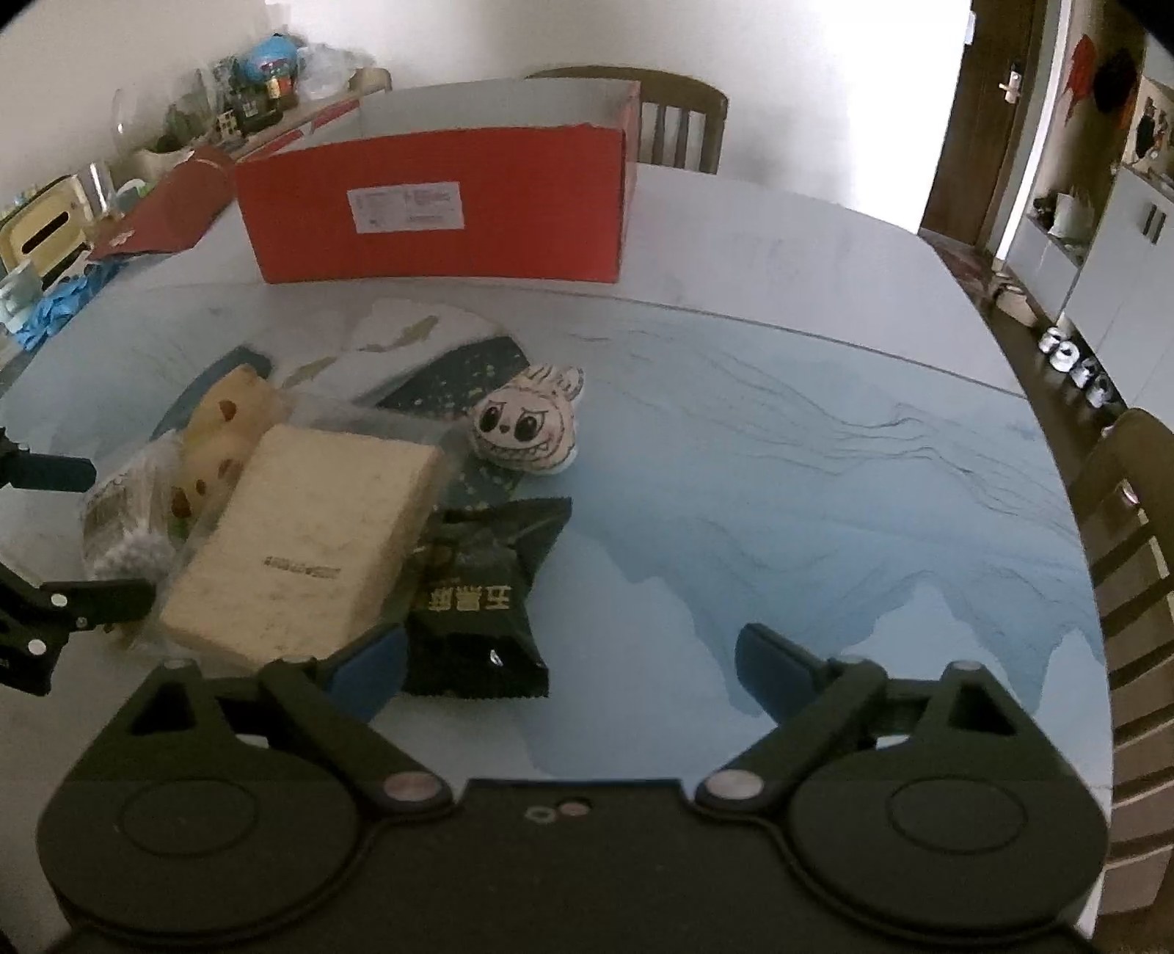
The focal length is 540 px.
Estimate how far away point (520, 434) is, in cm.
21.5
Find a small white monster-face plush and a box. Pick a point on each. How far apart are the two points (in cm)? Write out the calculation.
Small white monster-face plush: pixel (523, 425), depth ≈ 21.5 cm
Box: pixel (495, 177), depth ≈ 27.2 cm
Offset in the image plane ≈ 15.8 cm
Depth offset = 27.2 - 21.5 = 5.7 cm
Straight-line distance = sqrt(offset in the image plane^2 + depth offset^2) = sqrt(15.8^2 + 5.7^2) = 16.8 cm
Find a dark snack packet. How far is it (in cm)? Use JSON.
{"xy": [470, 643], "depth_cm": 13.6}
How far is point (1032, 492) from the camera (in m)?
0.22
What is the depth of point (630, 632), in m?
0.19
